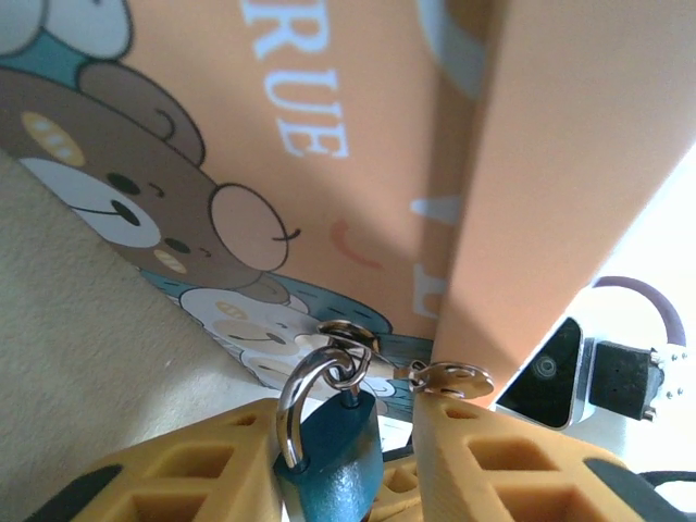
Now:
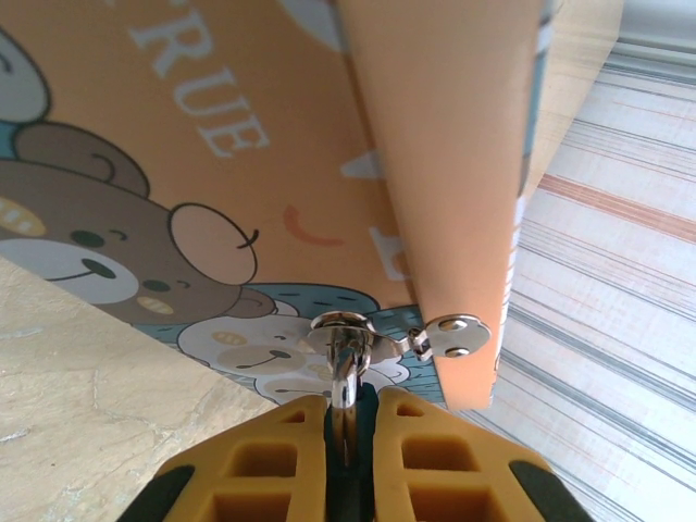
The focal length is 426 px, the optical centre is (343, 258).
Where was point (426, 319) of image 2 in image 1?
moved
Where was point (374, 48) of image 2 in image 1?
moved
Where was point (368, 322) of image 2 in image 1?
moved
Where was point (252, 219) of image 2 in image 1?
moved
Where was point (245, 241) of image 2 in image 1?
moved
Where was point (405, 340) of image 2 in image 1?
moved
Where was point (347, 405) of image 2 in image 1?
moved
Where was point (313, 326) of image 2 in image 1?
moved
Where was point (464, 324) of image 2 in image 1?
moved
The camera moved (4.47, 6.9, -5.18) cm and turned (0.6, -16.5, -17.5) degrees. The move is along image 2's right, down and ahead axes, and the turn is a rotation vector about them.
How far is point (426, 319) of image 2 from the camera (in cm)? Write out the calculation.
In image 1: it moved, so can't triangulate
Depth ≈ 7.8 cm
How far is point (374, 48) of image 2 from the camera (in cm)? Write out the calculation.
In image 1: it moved, so can't triangulate
Depth ≈ 3.9 cm
